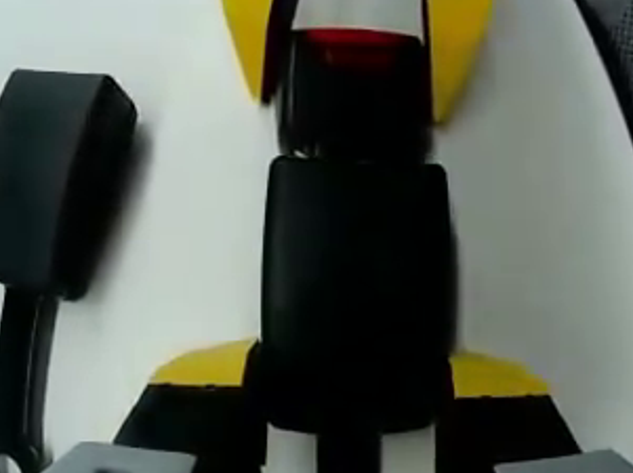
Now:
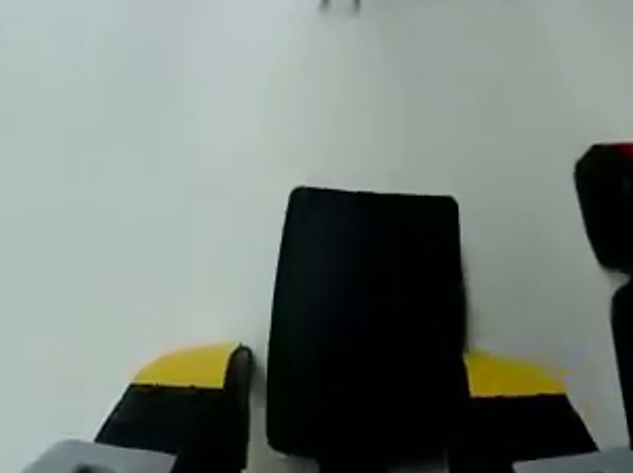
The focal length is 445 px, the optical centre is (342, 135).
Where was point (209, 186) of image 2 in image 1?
[8, 70]
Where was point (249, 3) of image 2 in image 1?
out of view
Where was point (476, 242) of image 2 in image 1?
[181, 114]
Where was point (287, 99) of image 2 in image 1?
out of view
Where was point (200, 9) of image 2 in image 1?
out of view
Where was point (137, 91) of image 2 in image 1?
out of view
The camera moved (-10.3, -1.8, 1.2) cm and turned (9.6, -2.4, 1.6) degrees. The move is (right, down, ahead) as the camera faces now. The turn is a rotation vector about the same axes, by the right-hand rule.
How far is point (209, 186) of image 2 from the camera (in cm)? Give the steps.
In image 1: (8, 70)
Lens distortion: too large to triangulate
Depth ≈ 16.5 cm
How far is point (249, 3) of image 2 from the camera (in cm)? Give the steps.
In image 1: out of view, so can't triangulate
Depth ≈ 23.8 cm
